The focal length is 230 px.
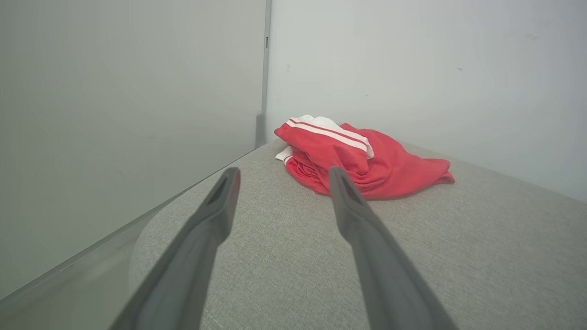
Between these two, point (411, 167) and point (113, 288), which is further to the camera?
point (113, 288)

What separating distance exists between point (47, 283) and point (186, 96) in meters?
0.561

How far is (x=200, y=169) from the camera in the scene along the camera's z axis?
30.45 inches

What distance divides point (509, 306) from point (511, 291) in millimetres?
18

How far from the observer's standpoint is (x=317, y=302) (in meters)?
0.206

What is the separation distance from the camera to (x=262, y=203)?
303 mm

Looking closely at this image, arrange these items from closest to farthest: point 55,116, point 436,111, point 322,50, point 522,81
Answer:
point 55,116, point 522,81, point 436,111, point 322,50

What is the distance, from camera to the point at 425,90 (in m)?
0.601

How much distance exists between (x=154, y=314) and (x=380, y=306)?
54 mm

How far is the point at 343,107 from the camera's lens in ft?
2.471

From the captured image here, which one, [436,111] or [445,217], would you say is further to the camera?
[436,111]

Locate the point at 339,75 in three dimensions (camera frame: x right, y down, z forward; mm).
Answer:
(151, -268, 720)

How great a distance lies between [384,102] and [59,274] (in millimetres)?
965

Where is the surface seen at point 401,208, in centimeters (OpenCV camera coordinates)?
(14.6, 6.7, 30.0)

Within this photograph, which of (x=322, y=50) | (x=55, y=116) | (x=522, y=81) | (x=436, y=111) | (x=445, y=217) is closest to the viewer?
(x=445, y=217)

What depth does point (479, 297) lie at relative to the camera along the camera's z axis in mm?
206

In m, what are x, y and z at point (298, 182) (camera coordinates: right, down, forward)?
(0.009, 0.036, 0.342)

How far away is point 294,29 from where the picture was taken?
0.744m

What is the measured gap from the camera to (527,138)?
0.512 meters

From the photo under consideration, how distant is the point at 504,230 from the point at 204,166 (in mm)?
770

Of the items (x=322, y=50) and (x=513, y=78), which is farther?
(x=322, y=50)

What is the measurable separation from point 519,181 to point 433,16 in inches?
16.62

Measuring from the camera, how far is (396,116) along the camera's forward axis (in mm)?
669
